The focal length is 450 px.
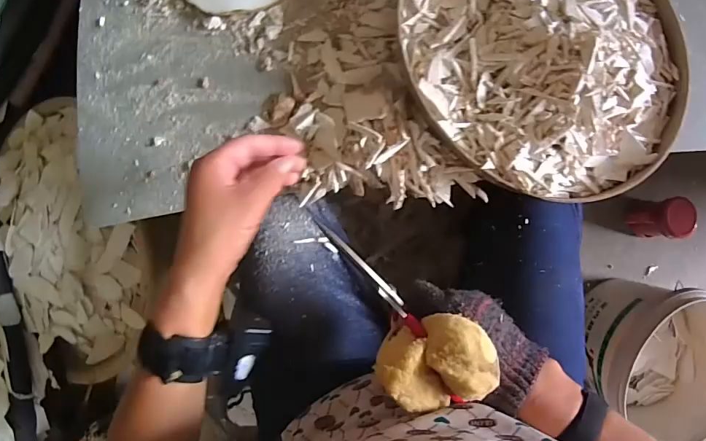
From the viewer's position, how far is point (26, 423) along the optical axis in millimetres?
733

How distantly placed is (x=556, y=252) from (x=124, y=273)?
0.710m

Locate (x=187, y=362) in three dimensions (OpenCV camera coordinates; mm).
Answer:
(-115, 97, 286)

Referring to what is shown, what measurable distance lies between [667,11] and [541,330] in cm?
37.6

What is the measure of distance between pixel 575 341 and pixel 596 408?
0.154 meters

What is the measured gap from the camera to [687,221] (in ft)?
2.310

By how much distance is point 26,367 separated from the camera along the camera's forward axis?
0.755 metres

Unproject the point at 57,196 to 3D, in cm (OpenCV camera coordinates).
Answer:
(-57.0, -5.5, 73.6)

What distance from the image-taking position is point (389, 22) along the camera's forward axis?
1.363 feet

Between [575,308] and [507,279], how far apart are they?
8.5cm

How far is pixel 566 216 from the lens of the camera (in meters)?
0.448

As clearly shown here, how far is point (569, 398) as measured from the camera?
0.296 meters

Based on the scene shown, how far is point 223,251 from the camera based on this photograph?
0.301 m

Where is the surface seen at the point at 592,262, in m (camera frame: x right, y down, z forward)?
(0.531, 0.086, 0.897)

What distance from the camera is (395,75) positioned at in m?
0.417

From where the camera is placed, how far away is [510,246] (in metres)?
0.453
